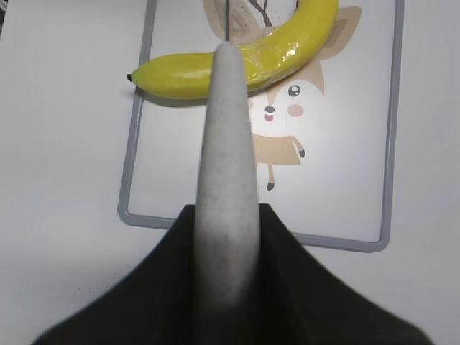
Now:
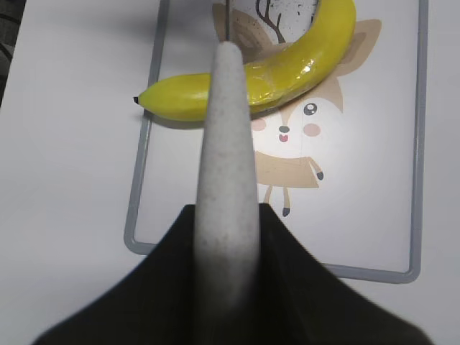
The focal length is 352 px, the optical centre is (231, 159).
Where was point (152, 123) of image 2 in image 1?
[143, 100]
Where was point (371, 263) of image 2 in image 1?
[346, 232]
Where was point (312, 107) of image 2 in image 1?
[296, 89]
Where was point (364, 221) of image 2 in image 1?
[340, 194]
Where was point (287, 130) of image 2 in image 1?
[273, 110]
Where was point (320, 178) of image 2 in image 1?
[302, 156]
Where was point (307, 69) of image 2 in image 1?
[293, 52]
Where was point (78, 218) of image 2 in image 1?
[72, 191]
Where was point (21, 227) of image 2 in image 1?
[15, 200]
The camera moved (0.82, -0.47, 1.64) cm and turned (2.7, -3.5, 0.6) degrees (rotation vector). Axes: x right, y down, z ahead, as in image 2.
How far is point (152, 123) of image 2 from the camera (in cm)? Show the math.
Match in image 1: (143, 100)
Lens distortion: small
Corrected for the turn = (143, 100) rotated by (-2.7, 3.5, -0.6) degrees = (166, 118)
Parallax in x = 166 - 152 = 14 px
Pixels from centre = 166 - 231 = -65 px
Depth = (focal length * move right - pixels from centre * move ahead) / parallax = (352 * 0.82 - (-65) * 1.64) / 14 = (288.64 - (-106.6)) / 14 = 395.24 / 14 = 28.2 cm
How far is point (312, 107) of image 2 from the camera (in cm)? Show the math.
Match in image 1: (296, 89)
Lens distortion: small
Corrected for the turn = (296, 89) rotated by (-2.7, 3.5, -0.6) degrees = (317, 105)
Parallax in x = 317 - 312 = 5 px, too small to triangulate
Depth by eye ≈ 27.9 cm
